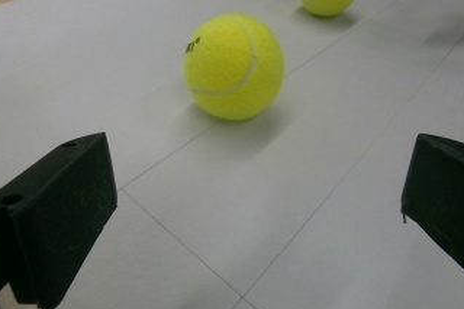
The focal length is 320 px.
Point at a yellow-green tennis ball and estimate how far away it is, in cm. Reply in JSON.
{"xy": [234, 57], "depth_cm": 17.9}
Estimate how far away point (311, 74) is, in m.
0.273
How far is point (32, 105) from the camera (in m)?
0.222
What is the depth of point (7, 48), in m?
0.270
